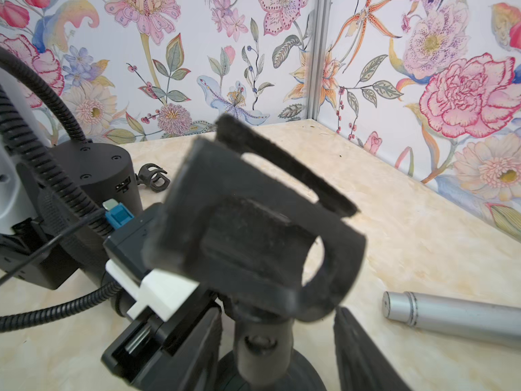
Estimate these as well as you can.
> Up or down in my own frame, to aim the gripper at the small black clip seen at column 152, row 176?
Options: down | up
down
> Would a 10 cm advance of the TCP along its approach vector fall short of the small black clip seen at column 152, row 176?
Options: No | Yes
Yes
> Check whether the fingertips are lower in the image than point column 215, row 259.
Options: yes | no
yes
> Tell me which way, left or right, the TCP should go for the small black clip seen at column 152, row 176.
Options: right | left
left
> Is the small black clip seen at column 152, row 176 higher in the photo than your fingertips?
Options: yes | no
yes
